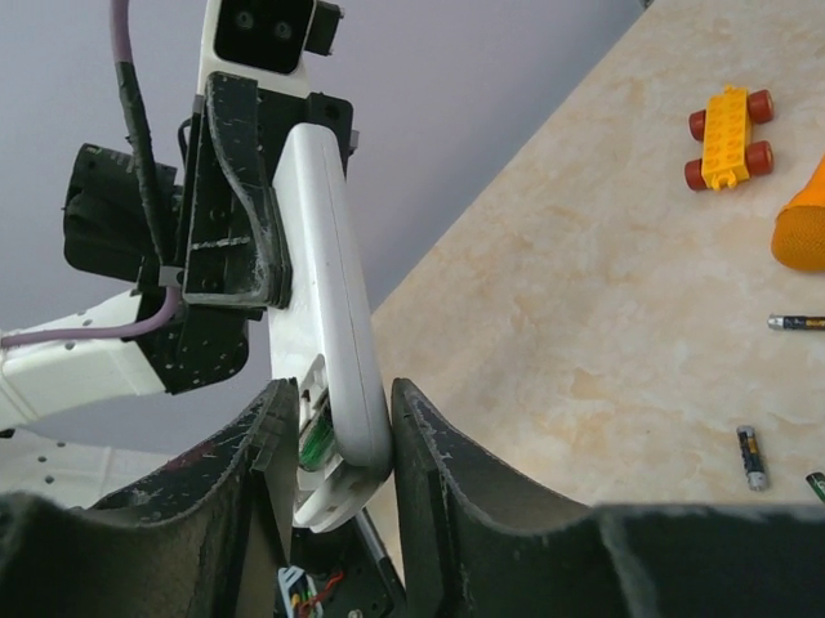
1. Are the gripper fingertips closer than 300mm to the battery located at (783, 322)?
no
